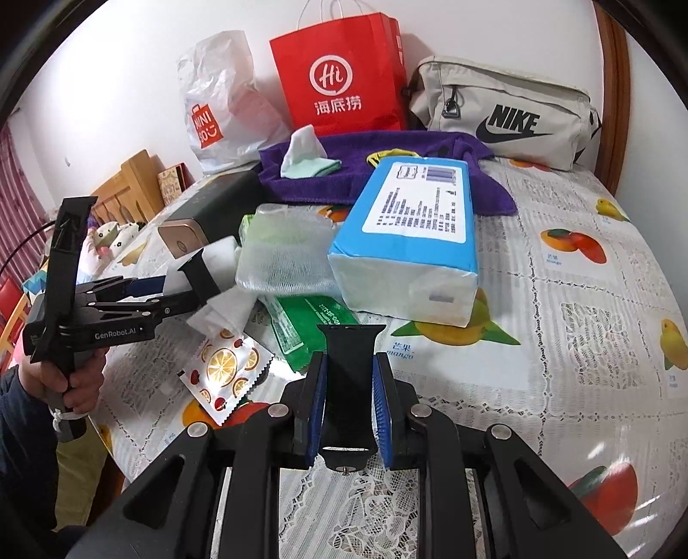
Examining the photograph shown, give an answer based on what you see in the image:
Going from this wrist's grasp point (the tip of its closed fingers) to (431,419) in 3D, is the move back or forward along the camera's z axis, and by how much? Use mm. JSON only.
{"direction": "back", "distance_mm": 58}

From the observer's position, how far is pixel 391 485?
0.112 meters

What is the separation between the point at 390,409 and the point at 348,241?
4.27 inches

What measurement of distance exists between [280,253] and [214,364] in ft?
0.321

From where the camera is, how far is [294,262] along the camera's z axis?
0.624 feet

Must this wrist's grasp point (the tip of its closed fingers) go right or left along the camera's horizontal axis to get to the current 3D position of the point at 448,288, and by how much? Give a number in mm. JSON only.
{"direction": "right", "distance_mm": 56}

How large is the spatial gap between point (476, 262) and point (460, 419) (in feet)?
0.292

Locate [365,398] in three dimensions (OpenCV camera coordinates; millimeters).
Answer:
(7, 46, 110)

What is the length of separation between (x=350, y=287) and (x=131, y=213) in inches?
53.70

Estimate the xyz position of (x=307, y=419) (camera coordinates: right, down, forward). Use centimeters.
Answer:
(-1.3, 3.8, 7.1)

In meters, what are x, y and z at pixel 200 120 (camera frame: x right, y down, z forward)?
(-0.319, -0.369, 0.411)

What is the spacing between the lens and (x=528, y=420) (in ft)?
0.379

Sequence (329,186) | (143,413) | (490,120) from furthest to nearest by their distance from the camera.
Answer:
(490,120)
(329,186)
(143,413)

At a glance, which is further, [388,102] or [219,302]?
[388,102]

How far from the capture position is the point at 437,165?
21.6 cm

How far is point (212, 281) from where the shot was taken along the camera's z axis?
20.8cm

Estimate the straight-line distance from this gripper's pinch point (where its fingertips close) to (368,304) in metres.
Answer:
0.060

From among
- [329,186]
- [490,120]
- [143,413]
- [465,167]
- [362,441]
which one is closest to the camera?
[362,441]

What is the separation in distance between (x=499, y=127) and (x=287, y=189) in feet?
1.172

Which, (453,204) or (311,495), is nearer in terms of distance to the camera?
(311,495)

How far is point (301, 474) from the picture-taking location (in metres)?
0.122

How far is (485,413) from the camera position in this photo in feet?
0.414

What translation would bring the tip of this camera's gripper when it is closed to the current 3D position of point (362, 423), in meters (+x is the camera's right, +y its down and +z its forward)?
(0.005, 0.021, -0.023)

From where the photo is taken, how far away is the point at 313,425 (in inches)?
2.84

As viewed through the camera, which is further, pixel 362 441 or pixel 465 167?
pixel 465 167

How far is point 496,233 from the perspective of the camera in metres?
0.229

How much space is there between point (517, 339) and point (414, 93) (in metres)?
0.483
